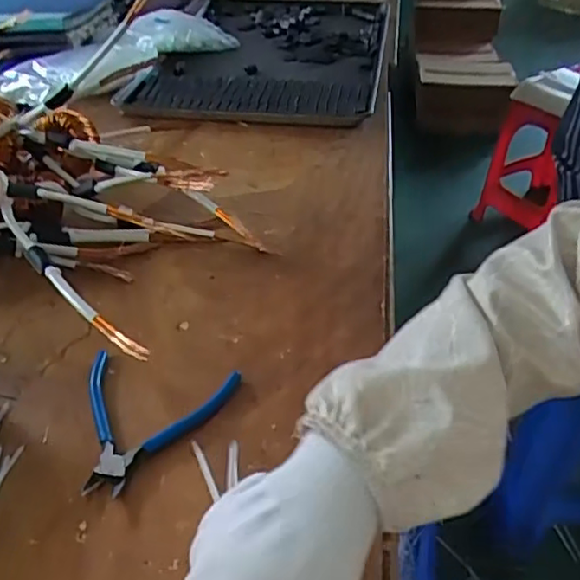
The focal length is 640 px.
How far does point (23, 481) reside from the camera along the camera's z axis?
472 millimetres

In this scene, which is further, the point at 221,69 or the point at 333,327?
the point at 221,69

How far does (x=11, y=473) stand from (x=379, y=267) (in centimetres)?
39.9

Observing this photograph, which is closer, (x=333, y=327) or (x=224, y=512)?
(x=224, y=512)

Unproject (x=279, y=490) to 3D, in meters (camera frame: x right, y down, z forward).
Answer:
(-0.005, 0.098, 0.312)

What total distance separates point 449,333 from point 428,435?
0.066 meters

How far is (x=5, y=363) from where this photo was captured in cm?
56.3

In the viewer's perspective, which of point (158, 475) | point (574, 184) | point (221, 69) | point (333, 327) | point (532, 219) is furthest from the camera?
point (532, 219)

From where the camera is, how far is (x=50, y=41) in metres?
1.086

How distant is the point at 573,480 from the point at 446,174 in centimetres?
148.4

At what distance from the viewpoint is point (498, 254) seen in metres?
0.387

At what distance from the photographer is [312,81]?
3.347 feet

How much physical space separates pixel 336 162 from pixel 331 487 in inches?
24.17

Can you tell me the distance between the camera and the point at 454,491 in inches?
12.82

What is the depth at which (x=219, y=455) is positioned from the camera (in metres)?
0.475

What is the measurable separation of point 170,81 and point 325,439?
80.8 centimetres

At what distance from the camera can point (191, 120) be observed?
0.925 metres

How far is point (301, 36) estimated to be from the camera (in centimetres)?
118.8

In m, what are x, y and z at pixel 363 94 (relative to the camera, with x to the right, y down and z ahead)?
(0.115, -0.307, 1.008)

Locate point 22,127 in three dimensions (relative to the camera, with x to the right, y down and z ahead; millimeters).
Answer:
(-299, -181, 709)

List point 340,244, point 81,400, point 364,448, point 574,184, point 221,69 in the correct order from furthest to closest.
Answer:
point 221,69
point 574,184
point 340,244
point 81,400
point 364,448

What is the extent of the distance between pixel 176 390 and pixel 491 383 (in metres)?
0.301

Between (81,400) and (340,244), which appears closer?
(81,400)
